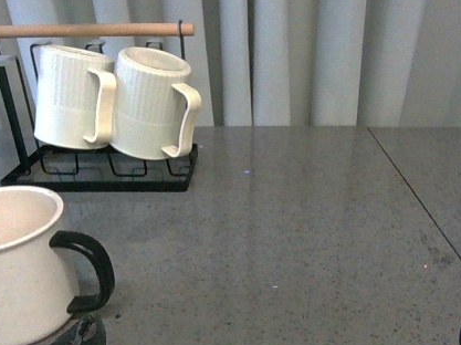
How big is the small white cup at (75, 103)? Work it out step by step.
True size ≈ 10.2 cm
Edge pixels: (72, 148), (79, 49)
Size in the image = sqrt((79 - 72)^2 + (148 - 49)^2) = 99 px
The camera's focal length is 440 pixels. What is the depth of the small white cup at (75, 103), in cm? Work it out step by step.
Depth = focal length * true size / size in the image = 440 * 10.2 / 99 = 45.3 cm
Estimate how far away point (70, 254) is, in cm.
31.3
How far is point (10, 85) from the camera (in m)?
0.56
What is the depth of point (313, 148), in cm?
63.9
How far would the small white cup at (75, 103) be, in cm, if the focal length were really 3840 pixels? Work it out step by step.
Depth = focal length * true size / size in the image = 3840 * 10.2 / 99 = 395.6 cm
